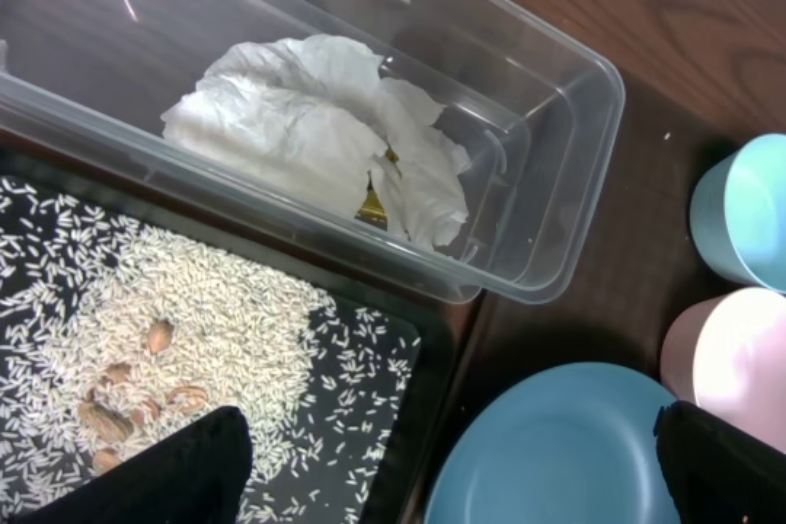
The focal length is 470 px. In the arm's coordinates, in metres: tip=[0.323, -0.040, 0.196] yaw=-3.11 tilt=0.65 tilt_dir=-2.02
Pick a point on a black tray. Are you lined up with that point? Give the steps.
Black tray: at (2, 162)
Going straight down, the gripper lands at: (337, 351)
Gap right in the picture ≈ -0.173 m
Gap up in the picture ≈ 0.100 m
Picture right, in the arm's axes = (cos(yaw), sin(yaw)) = (cos(-3.11), sin(-3.11)) = (-1.000, -0.032)
Picture up, in the arm's axes = (-sin(yaw), cos(yaw)) = (0.032, -1.000)
Move = gap right · picture right + gap up · picture up = -0.173 · (-1.000, -0.032) + 0.100 · (0.032, -1.000) = (0.176, -0.094) m
Goal = tip + move = (0.323, -0.040) + (0.176, -0.094) = (0.499, -0.134) m
Length of the move = √(0.176² + (-0.094)²) = 0.200 m
Lined up (within 0.02 m)? 0.200 ≥ 0.02, so no
